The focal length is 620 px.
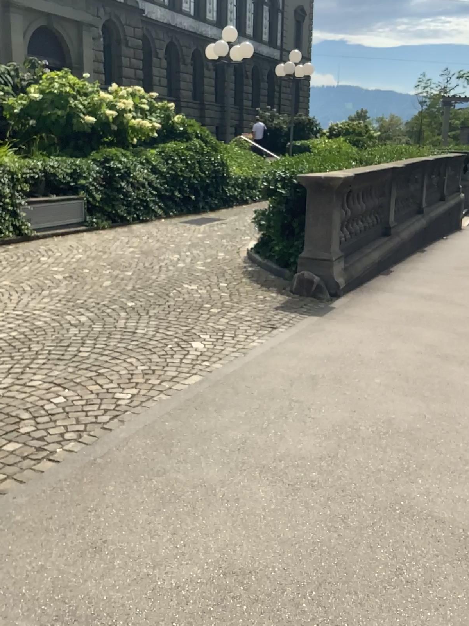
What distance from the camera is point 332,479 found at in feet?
9.67

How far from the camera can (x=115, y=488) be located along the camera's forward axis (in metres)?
2.76

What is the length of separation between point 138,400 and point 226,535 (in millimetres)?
1472

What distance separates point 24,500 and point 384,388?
96.8 inches

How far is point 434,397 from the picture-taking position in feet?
13.5

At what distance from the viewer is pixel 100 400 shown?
12.3 ft

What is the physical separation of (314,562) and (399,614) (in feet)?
1.14

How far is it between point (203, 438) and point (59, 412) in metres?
0.88

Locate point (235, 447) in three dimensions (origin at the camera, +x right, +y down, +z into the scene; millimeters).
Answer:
(4, 686, 3219)

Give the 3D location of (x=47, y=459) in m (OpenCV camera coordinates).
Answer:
(-0.90, 0.70, 3.03)

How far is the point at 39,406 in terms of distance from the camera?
11.9ft

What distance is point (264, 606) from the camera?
2097 millimetres

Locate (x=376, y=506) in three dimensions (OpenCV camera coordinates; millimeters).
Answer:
(610, 832, 2740)

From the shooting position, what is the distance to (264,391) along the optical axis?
4016mm

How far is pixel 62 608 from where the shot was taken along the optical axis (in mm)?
2021

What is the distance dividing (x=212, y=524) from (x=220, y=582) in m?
0.36

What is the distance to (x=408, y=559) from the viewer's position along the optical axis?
2391 millimetres
